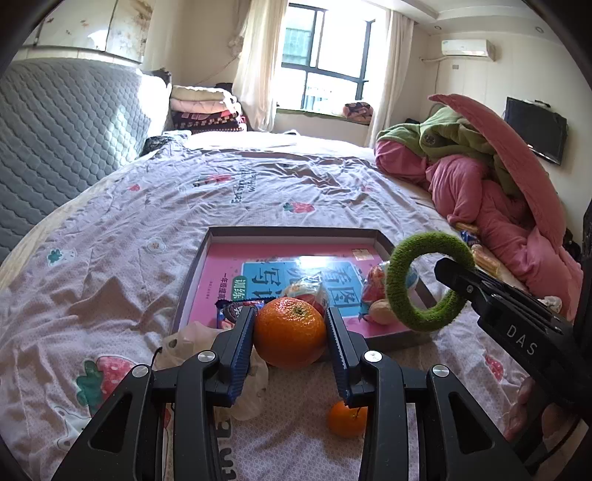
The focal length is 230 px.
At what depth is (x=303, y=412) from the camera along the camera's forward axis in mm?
164

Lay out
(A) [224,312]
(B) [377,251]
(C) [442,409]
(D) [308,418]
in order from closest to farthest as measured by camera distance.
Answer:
(C) [442,409] → (D) [308,418] → (A) [224,312] → (B) [377,251]

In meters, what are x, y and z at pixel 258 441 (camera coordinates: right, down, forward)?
(-0.028, 0.155, 0.139)

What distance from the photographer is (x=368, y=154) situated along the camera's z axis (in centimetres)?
114.6

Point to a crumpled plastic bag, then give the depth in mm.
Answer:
(192,342), 144 mm

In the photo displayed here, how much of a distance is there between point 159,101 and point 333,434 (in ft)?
5.826

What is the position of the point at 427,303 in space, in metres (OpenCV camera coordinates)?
(0.175, 0.064, 0.253)

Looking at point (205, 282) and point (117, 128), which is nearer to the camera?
point (205, 282)

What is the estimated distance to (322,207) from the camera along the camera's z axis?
0.526 metres

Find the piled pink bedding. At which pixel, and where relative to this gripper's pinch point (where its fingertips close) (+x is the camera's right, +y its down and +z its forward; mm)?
(481, 200), offset (574, -197, 373)

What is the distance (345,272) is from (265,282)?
0.117 m

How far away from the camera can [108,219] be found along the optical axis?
0.371 metres

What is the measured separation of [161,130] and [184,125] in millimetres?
342

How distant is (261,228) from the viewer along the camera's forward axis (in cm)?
36.9

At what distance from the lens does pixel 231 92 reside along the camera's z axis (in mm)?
2012

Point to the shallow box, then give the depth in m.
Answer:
(192, 276), 0.268 m

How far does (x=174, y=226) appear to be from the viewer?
37.6 cm

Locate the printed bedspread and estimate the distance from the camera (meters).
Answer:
(122, 237), 0.320 meters

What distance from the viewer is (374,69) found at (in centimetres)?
235.1

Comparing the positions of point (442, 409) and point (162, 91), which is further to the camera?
point (162, 91)

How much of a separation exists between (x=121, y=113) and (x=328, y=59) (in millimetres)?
3208
